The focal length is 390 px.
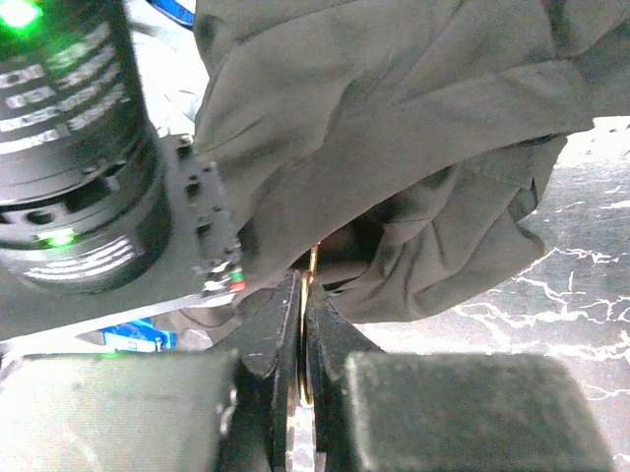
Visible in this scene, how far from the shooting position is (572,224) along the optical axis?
307mm

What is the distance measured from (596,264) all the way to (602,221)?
35 mm

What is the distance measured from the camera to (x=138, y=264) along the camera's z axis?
128 mm

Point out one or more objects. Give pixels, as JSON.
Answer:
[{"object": "thin yellow hanger", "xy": [304, 295]}]

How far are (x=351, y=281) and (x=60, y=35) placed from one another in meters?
0.32

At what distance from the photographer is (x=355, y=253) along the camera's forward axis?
35.1 centimetres

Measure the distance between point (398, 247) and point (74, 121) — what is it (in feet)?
0.98

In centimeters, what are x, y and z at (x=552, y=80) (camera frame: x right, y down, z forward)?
(14.0, -9.1, 21.9)

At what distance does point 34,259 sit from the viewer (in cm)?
10.3

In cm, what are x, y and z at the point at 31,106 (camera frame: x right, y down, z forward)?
(-5.0, -2.4, 7.0)

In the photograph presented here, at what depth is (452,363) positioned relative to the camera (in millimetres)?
34

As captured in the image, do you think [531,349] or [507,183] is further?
[531,349]

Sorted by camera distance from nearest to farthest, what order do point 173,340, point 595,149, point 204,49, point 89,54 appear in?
point 89,54 < point 595,149 < point 204,49 < point 173,340

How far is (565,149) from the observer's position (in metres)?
0.29

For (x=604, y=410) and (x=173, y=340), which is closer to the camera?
(x=604, y=410)

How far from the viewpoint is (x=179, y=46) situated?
365 millimetres

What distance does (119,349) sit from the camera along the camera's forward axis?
0.54 meters

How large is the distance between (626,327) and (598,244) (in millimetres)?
75
